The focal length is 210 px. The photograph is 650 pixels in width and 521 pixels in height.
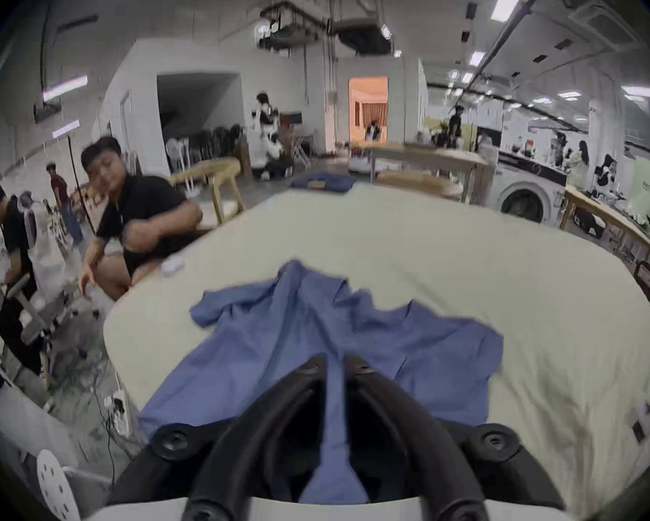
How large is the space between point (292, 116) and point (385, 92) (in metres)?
2.765

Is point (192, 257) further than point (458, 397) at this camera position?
Yes

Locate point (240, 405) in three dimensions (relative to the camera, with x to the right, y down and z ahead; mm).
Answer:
(-109, 185, 221)

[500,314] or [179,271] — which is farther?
[179,271]

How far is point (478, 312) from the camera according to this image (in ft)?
1.061

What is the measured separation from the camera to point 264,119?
2.892 metres

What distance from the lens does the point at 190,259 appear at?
0.492 m

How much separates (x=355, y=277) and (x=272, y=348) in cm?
21.4

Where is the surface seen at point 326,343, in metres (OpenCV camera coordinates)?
(0.001, 0.121, 0.298)

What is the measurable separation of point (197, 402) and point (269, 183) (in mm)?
3535

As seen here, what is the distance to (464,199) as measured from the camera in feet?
4.563

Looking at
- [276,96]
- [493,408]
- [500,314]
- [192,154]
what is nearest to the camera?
[493,408]

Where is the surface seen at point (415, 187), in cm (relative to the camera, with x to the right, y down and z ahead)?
(67.6, -54.8, 146.0)

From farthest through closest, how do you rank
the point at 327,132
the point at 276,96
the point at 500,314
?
the point at 327,132
the point at 276,96
the point at 500,314

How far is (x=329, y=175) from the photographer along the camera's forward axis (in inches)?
37.91

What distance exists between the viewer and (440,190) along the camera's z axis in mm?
1408

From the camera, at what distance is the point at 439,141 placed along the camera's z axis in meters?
2.106

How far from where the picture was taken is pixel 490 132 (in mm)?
4739

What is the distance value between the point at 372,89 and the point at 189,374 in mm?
6950

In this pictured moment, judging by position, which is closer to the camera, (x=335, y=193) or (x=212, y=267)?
(x=212, y=267)

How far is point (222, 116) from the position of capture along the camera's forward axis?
386.7 centimetres

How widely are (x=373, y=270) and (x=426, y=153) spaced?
3.841 feet

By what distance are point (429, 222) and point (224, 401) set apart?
2.285 ft
